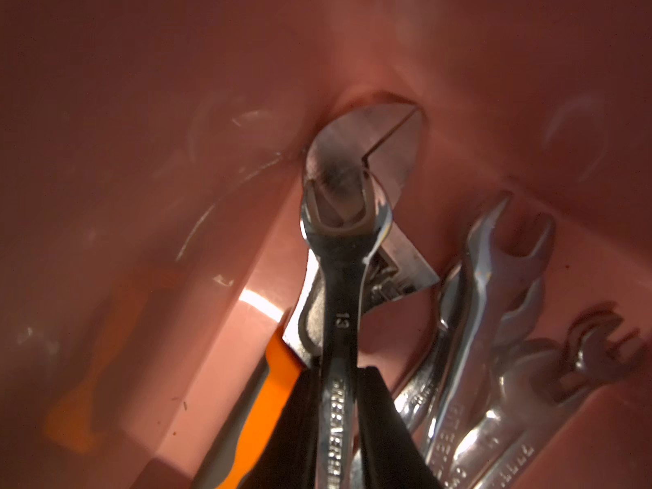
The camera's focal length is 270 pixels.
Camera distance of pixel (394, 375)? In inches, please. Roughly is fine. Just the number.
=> 4
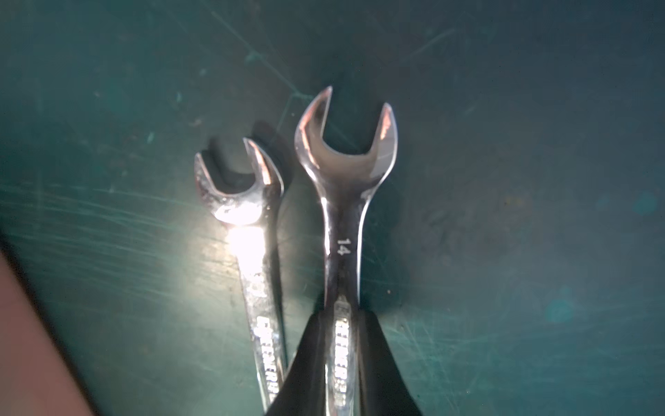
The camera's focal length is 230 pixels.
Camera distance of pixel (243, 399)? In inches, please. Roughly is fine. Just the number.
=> 4
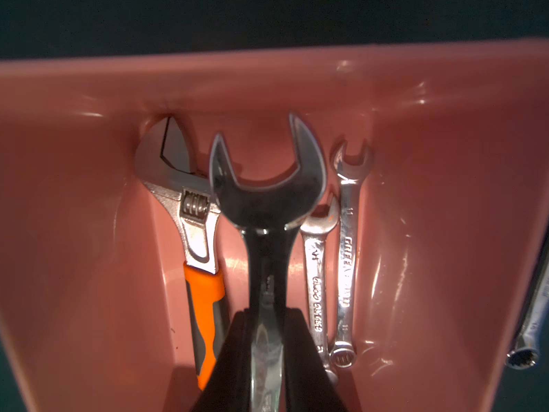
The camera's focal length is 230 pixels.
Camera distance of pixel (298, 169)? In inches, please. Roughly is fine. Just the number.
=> 3
